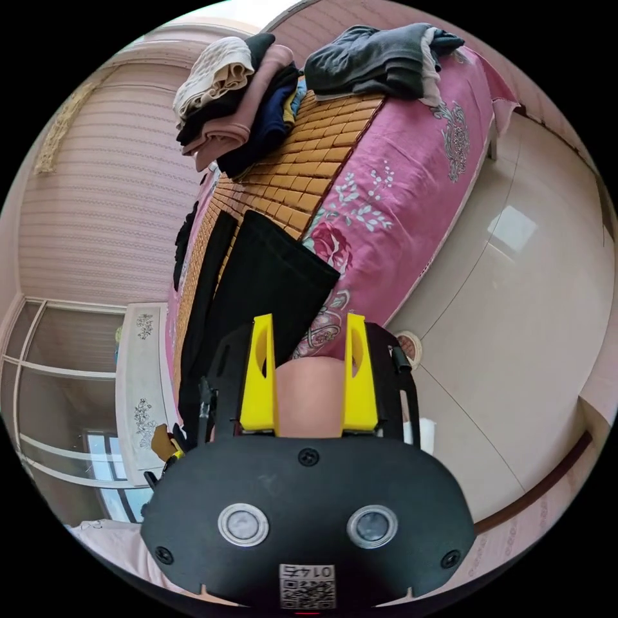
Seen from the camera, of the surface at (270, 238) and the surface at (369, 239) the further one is the surface at (270, 238).
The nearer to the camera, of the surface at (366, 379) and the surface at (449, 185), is the surface at (366, 379).
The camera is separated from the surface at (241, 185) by 17 inches.
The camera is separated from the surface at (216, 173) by 33 inches.
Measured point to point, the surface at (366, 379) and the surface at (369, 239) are 7 inches apart.
